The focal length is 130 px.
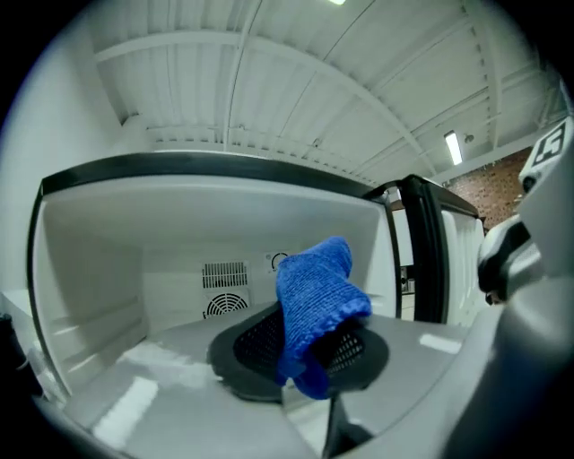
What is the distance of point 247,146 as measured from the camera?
1.926 m

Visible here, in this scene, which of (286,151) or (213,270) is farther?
(286,151)

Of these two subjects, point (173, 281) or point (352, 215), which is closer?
point (352, 215)

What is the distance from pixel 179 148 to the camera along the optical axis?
1.492 metres

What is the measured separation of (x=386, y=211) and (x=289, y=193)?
12.7 centimetres

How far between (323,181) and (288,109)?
1.962m

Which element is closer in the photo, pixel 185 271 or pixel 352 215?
pixel 352 215

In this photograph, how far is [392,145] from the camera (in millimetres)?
1846

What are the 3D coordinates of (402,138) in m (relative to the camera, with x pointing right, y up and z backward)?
(1.879, 1.628, -1.637)

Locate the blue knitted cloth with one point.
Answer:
(314, 291)

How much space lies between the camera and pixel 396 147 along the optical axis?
1858mm

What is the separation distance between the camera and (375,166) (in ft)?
8.184

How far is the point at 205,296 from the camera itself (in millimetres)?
225

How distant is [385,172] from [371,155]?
831 mm

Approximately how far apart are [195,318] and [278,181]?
295 millimetres

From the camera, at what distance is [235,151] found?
6.030 ft

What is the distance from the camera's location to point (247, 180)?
8.6 centimetres

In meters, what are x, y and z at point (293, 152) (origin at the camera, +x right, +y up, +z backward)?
(0.031, 1.423, -2.170)
